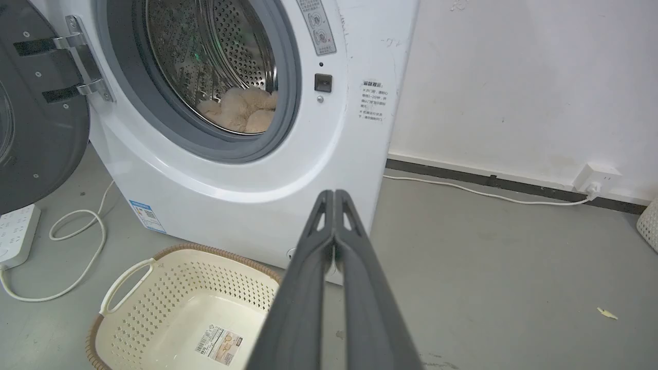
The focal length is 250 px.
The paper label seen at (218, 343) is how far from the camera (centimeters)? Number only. 50.6
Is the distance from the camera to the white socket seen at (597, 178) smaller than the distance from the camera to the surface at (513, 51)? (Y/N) N
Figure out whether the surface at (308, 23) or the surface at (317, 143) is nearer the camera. surface at (308, 23)
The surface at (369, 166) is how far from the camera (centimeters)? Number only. 35.8
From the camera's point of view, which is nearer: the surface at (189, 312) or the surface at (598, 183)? surface at (189, 312)
